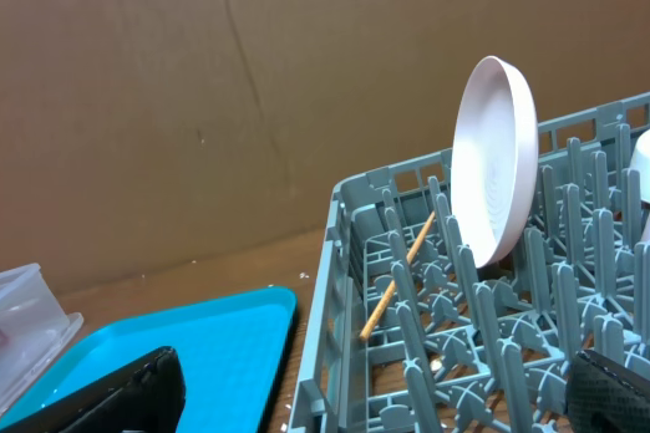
Measured at the fingertips, my distance to the plate at (496, 162) is 32.7 centimeters.
The off-center distance of the wooden stick at (377, 315) from the gripper centerline is 0.2 centimeters to the right.
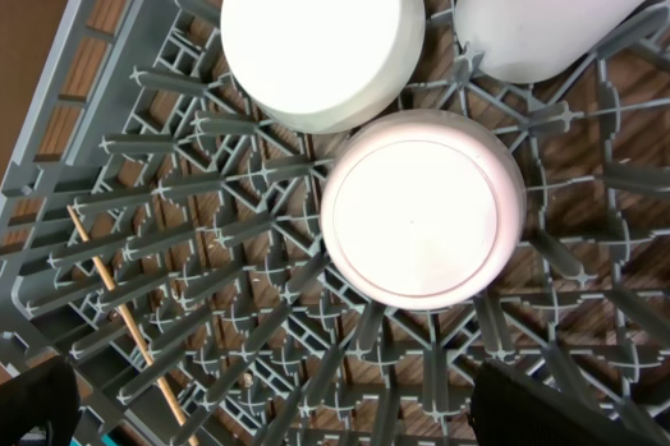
Measured at the fingertips, my distance to the white cup is 17.7 centimeters.
The off-center distance of the white bowl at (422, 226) from the gripper centerline is 7.4 centimeters to the right.
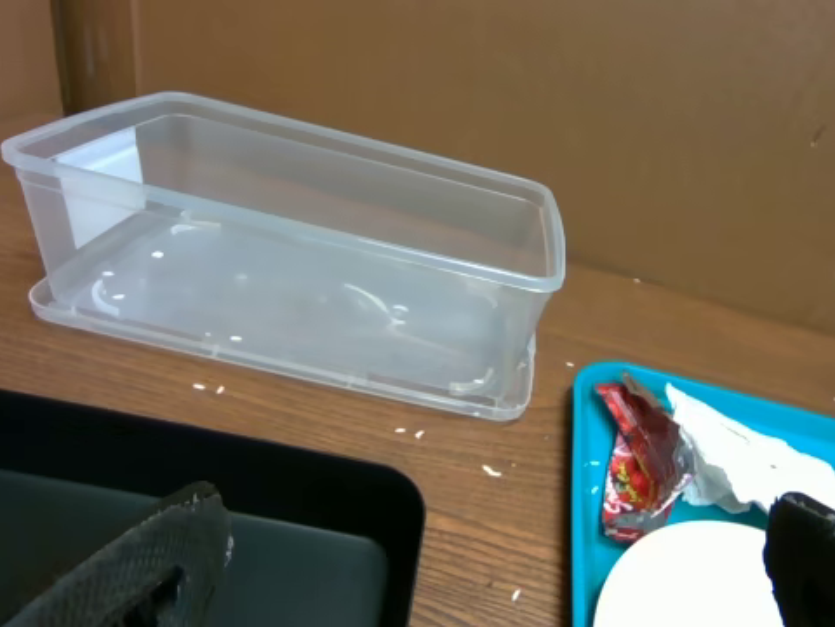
Measured at the fingertips, my distance to the wrapper is 26.7 centimeters.
